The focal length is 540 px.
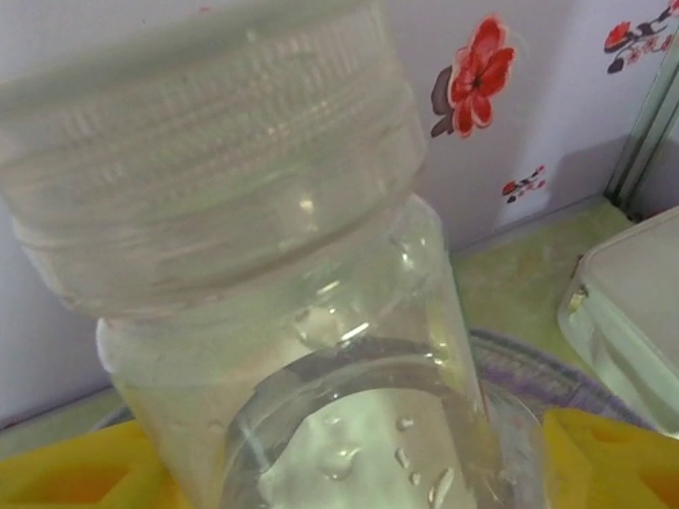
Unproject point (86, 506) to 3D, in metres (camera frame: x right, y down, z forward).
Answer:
(-0.029, 0.029, 0.063)

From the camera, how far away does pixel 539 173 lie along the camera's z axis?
61.8 cm

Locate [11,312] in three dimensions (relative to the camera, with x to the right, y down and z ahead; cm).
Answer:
(-25.5, 4.5, 43.3)

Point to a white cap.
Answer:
(198, 139)

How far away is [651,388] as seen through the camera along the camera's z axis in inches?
17.48

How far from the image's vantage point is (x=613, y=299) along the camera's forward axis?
0.463 meters

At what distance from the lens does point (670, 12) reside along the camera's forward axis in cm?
52.2

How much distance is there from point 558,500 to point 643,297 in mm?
451

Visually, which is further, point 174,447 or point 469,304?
point 469,304

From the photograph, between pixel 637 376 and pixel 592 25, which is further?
pixel 592 25

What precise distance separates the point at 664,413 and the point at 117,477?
489mm

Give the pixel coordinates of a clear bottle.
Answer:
(280, 315)

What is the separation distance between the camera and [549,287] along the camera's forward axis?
592 millimetres

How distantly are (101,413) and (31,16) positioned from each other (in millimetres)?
349

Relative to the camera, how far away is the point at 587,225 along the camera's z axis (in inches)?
25.90

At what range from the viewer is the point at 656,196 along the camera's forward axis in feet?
2.222

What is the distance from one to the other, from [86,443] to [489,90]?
1.588 feet

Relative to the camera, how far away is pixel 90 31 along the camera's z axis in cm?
31.9

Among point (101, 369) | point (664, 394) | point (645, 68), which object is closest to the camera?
point (664, 394)
